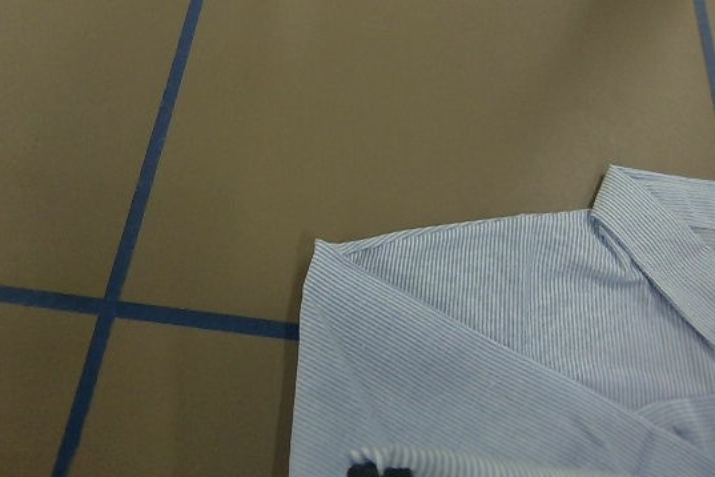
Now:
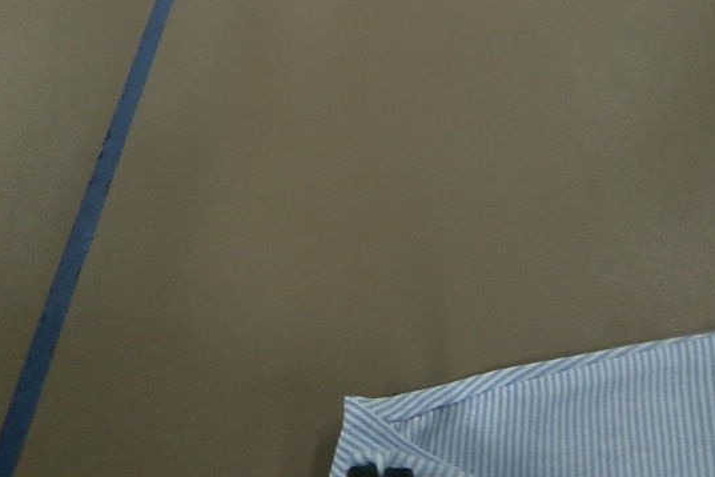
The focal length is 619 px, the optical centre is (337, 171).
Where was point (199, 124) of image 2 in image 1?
[227, 79]
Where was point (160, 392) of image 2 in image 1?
[208, 234]
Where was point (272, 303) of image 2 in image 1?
[273, 189]
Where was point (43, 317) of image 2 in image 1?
[134, 190]
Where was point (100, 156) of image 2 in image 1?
[163, 95]
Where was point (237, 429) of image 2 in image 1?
[253, 255]
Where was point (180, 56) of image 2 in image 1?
[213, 31]
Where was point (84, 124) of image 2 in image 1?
[151, 73]
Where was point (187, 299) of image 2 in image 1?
[222, 184]
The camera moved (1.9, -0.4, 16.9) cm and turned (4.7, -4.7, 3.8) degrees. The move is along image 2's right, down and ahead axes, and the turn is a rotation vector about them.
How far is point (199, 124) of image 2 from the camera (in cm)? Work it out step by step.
Match in image 1: (227, 79)
Lens distortion: small
With the camera's turn undone = (227, 79) rotated by (-4.7, 4.7, -3.8) degrees = (275, 137)
Disparity in x = 275 − 199 = 76 px
Pixels from centre = 275 − 337 = -62 px
Depth = (focal length × move right − pixels from centre × move ahead) ÷ disparity = (619 × 1.9 − (-62) × 16.9) ÷ 76 = (1176.1 − (-1047.8)) ÷ 76 = 2223.9 ÷ 76 = 29.3 cm
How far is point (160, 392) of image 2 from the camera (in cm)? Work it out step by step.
Match in image 1: (208, 234)
Lens distortion: small
With the camera's turn undone = (208, 234) rotated by (-4.7, 4.7, -3.8) degrees = (265, 291)
Disparity in x = 265 − 160 = 105 px
Pixels from centre = 265 − 337 = -72 px
Depth = (focal length × move right − pixels from centre × move ahead) ÷ disparity = (619 × 1.9 − (-72) × 16.9) ÷ 105 = (1176.1 − (-1216.8)) ÷ 105 = 2392.9 ÷ 105 = 22.8 cm
